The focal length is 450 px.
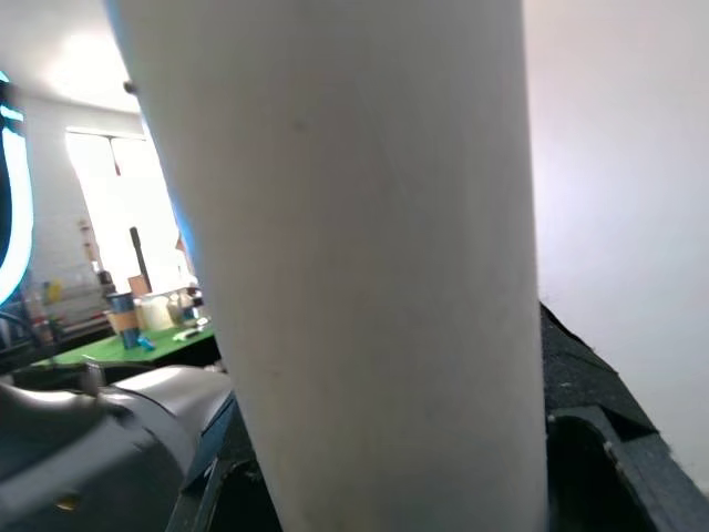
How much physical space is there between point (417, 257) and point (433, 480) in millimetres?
28

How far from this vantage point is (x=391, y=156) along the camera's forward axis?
0.049m

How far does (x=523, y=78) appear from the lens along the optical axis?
0.178 feet

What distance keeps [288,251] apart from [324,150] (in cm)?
1.2

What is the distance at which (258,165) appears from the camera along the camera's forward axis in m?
0.049

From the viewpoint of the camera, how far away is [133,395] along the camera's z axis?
0.250m

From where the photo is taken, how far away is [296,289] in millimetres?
53

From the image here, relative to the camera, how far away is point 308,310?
53mm

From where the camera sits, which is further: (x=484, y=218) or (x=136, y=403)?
(x=136, y=403)

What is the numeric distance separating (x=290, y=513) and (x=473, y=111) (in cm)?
5.6

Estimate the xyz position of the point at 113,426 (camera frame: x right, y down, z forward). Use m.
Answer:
(-0.121, 0.083, 0.224)

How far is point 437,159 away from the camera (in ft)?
0.164

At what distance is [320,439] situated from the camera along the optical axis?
0.055m

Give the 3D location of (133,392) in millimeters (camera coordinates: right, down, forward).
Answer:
(-126, 75, 255)

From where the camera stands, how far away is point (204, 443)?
0.069 m

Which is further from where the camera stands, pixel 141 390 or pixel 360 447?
pixel 141 390

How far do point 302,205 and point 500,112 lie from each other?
0.025 metres

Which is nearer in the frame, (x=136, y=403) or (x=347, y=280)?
(x=347, y=280)

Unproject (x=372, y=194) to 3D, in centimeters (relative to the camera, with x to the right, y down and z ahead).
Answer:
(0.2, -0.7, 5.0)
